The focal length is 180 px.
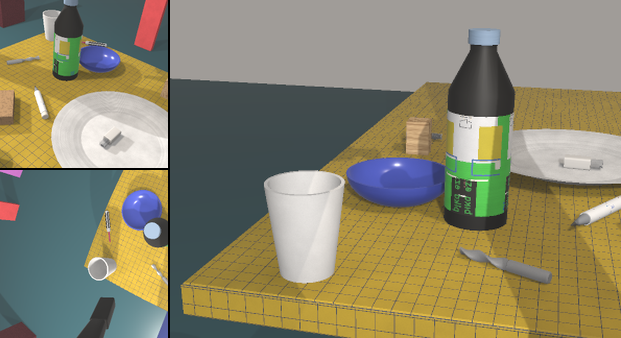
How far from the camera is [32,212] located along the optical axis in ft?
6.023

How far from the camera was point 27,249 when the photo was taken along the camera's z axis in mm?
1902

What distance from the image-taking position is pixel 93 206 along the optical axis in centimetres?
140.9

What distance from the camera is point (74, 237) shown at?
1532 millimetres

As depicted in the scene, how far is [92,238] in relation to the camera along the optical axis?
142.8cm

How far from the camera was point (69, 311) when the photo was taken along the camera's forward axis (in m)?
1.626
